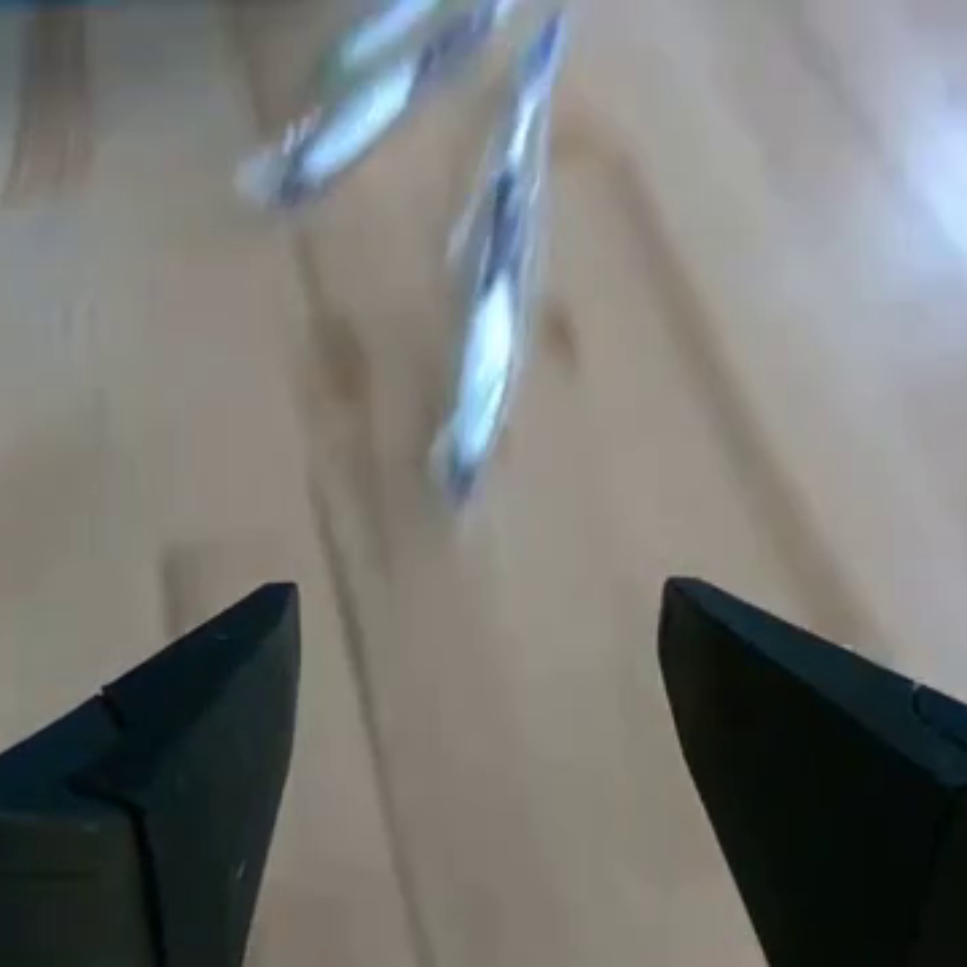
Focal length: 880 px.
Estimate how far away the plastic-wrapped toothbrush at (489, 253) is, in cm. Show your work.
True span ≈ 2.8 cm
Edges: (451, 250), (539, 259)
Span in pixels = sqrt((539 - 451)^2 + (259 - 250)^2) = 88 px
Distance from the camera = focal length * true span / span in pixels = 880 * 2.8 / 88 = 28.0 cm
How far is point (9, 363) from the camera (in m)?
0.251
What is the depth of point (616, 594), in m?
0.232
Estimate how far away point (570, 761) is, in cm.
21.3
